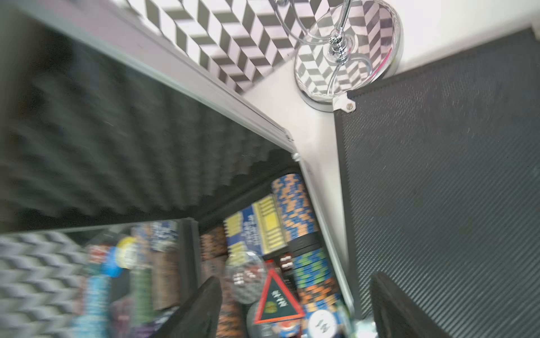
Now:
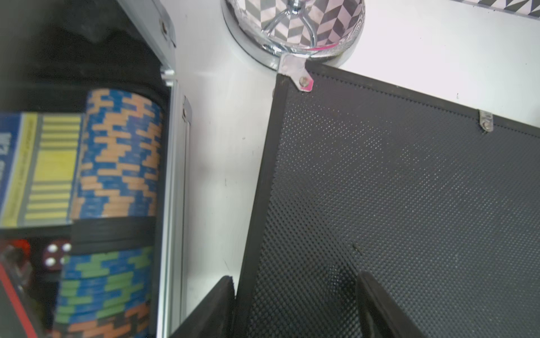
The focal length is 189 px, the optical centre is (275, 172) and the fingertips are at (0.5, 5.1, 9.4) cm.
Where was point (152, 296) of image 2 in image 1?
[333, 273]
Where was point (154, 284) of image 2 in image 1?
[331, 266]
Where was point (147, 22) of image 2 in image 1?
[280, 140]
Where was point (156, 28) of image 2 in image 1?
[285, 139]
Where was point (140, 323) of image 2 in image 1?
[334, 287]
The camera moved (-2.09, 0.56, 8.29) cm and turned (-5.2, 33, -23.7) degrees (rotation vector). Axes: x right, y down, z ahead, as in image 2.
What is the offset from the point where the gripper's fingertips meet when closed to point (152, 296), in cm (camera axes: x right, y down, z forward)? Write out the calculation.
Same point in image 1: (333, 273)
Lens distortion: small, but non-square pixels can throw off triangulation
Depth by eye ~ 10.6 cm
Right of the camera ~ -6.9 cm
Down from the camera ~ 6.5 cm
From the fingertips = (right, down, depth) - fingertips = (-6.9, 6.5, 10.6) - (0.5, 5.1, 9.4) = (-7.4, 1.4, 1.2) cm
Would the fingertips close on that exact spot? no
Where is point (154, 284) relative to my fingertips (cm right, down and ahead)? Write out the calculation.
Same point in image 1: (331, 266)
Lens distortion: small, but non-square pixels can throw off triangulation
Depth by eye ~ 10.7 cm
Right of the camera ~ -6.9 cm
Down from the camera ~ 5.9 cm
From the fingertips = (right, down, depth) - fingertips = (-6.9, 5.9, 10.7) - (0.5, 5.1, 9.4) = (-7.4, 0.8, 1.3) cm
Would the fingertips close on that exact spot? no
